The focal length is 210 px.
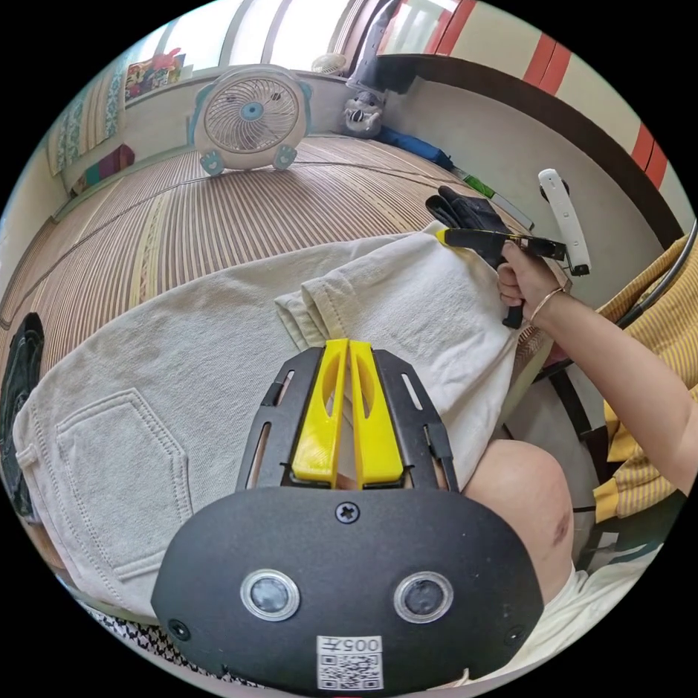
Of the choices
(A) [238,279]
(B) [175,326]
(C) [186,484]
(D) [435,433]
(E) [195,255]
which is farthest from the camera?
(E) [195,255]

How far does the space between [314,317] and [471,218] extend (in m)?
0.47

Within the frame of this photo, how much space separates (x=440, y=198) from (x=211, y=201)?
532 millimetres

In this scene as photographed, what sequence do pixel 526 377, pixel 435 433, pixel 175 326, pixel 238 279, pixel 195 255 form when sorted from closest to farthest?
pixel 435 433 < pixel 175 326 < pixel 238 279 < pixel 195 255 < pixel 526 377

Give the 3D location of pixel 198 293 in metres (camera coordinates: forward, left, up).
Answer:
(0.176, 0.152, 0.056)

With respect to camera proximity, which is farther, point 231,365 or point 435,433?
point 231,365

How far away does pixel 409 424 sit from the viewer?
0.253ft

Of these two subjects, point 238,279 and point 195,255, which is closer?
point 238,279

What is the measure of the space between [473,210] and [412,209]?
0.18m

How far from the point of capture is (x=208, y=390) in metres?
0.15

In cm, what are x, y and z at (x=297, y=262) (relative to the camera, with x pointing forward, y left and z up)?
(22.4, 5.9, 9.9)

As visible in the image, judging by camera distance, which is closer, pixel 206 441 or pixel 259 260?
pixel 206 441

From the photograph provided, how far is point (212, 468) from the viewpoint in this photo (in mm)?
129

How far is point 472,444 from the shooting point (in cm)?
18.3

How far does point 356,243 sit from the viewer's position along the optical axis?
0.882 ft

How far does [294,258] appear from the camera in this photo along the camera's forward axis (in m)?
0.22

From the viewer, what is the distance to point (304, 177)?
42.8 centimetres

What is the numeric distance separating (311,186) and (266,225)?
0.22m

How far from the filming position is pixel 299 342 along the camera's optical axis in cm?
19.4

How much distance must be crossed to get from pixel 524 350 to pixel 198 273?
0.52m

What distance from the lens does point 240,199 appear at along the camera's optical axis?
1.054 feet

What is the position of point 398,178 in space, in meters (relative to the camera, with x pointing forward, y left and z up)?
(0.564, -0.166, 0.581)

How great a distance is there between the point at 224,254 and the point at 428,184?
77.3 centimetres
